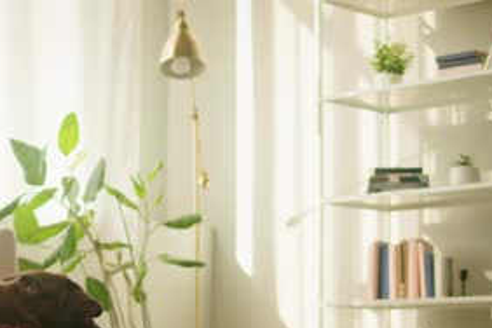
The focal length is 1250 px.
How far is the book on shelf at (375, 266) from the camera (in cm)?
500.0
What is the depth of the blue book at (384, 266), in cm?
499.2
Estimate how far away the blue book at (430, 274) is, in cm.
484.0
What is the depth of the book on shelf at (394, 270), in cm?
495.7
